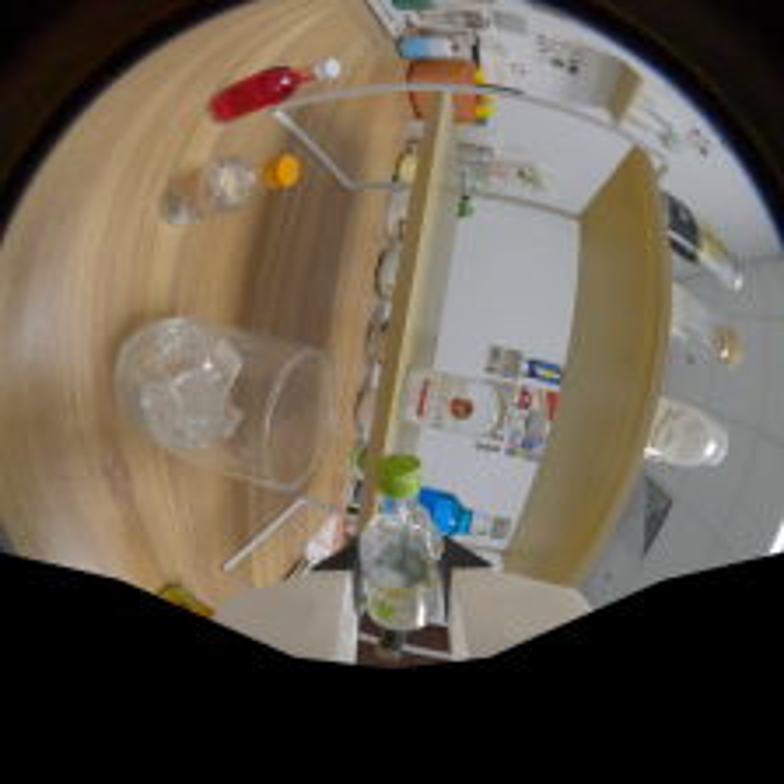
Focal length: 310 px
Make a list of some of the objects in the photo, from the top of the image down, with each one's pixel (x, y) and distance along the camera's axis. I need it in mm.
clear bottle with orange cap: [225, 183]; 110 mm
clear ice cube: [183, 348]; 111 mm
clear ice cube: [225, 362]; 107 mm
clear ice cube: [197, 397]; 104 mm
clear ice cube: [159, 400]; 107 mm
white labeled bottle: [467, 407]; 184 mm
clear ice cube: [232, 418]; 101 mm

